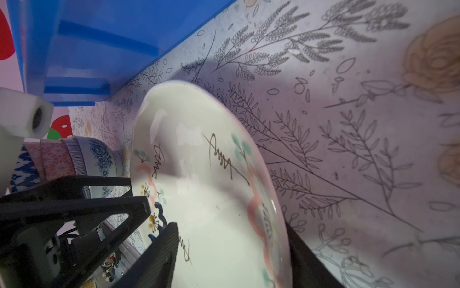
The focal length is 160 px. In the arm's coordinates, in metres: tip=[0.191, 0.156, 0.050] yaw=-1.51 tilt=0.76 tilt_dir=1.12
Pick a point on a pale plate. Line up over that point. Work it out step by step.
Pale plate: at (198, 168)
Spot straight below the gripper: (251, 210)
Gap right in the picture ≈ -0.053 m
Gap up in the picture ≈ 0.021 m
Picture right, in the arm's axes = (cos(yaw), sin(yaw)) = (cos(-1.51), sin(-1.51)) = (0.061, -0.998)
Picture up, in the arm's axes = (-sin(yaw), cos(yaw)) = (0.998, 0.061)
Move = gap right · picture right + gap up · picture up = -0.053 · (0.061, -0.998) + 0.021 · (0.998, 0.061) = (0.018, 0.054) m
Target = tip + move = (0.191, 0.156) + (0.018, 0.054) = (0.209, 0.210) m
Length of the move = √(0.018² + 0.054²) = 0.057 m
Lined up already (within 0.02 m)? 0.057 ≥ 0.02, so no
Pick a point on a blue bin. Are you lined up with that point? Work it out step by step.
Blue bin: at (85, 44)
Spot straight below the gripper: (251, 210)
Gap right in the picture ≈ -0.113 m
Gap up in the picture ≈ 0.115 m
Picture right, in the arm's axes = (cos(yaw), sin(yaw)) = (cos(-1.51), sin(-1.51)) = (0.061, -0.998)
Picture up, in the arm's axes = (-sin(yaw), cos(yaw)) = (0.998, 0.061)
Move = gap right · picture right + gap up · picture up = -0.113 · (0.061, -0.998) + 0.115 · (0.998, 0.061) = (0.108, 0.120) m
Target = tip + move = (0.191, 0.156) + (0.108, 0.120) = (0.299, 0.276) m
Length of the move = √(0.108² + 0.120²) = 0.161 m
Lined up (within 0.02 m)? 0.161 ≥ 0.02, so no
